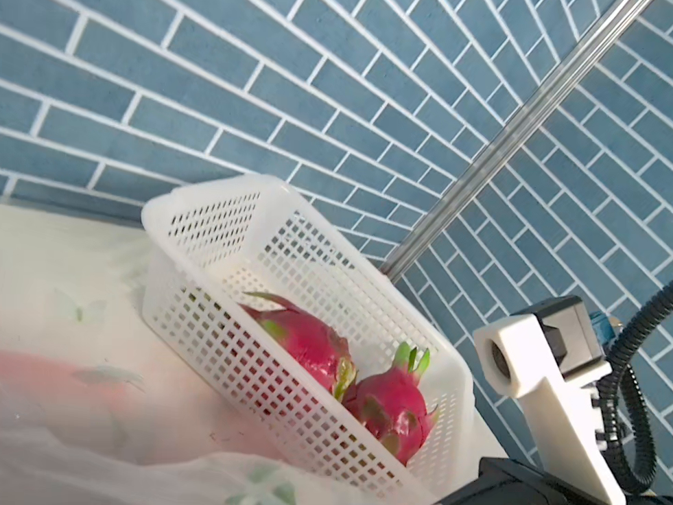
Can you tell if the point at (427, 193) is closer to the camera than the point at (302, 372)? Return a boolean.
false
Would you say the point at (525, 354) sits under 10 cm away from the camera? Return a boolean.
false
what's the real distance the point at (558, 441) to the point at (525, 354)
4.2 cm
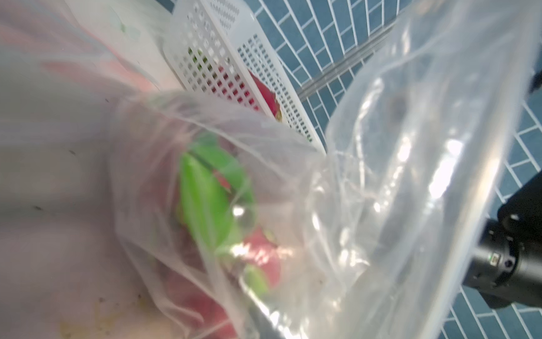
Can you tell if the point at (291, 5) is closer to the camera than the point at (364, 62)? Return a boolean.
true
Would you say the point at (30, 23) sits under 7.2 cm away from the camera? Return a boolean.
false
what's the real distance the point at (98, 231) to the point at (43, 255)
3.2 cm
